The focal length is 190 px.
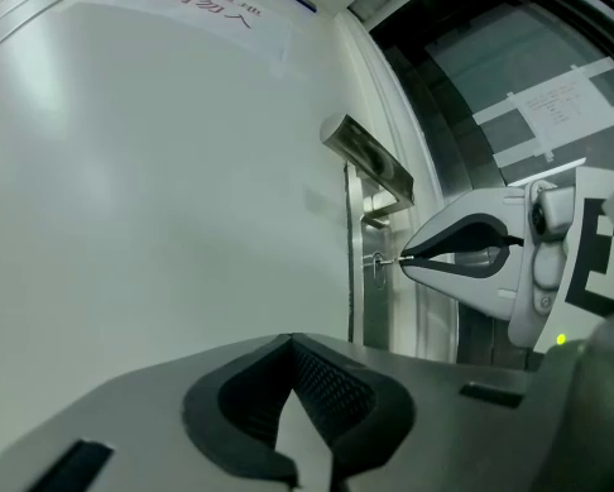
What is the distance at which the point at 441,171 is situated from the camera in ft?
1.500

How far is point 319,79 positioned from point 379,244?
10.44 inches

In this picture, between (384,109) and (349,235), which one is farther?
(384,109)

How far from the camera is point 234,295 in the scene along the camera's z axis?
116mm

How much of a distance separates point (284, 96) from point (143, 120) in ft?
0.501

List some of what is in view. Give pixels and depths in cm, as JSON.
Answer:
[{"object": "key", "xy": [389, 258], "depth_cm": 22.3}]

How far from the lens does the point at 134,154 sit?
86mm

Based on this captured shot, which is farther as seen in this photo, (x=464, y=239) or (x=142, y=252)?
(x=464, y=239)

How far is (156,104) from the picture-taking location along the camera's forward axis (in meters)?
0.096

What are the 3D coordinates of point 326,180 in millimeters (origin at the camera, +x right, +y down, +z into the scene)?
(21, -70, 195)

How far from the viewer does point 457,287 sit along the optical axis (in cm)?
12.9

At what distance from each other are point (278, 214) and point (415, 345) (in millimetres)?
218

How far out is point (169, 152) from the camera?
0.333 feet

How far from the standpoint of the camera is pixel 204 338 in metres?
0.099

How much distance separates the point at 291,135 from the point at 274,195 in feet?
0.246

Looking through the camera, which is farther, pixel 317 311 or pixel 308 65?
pixel 308 65

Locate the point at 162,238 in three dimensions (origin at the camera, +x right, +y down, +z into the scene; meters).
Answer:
(-0.084, -0.004, 0.094)

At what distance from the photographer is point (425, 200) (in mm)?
269
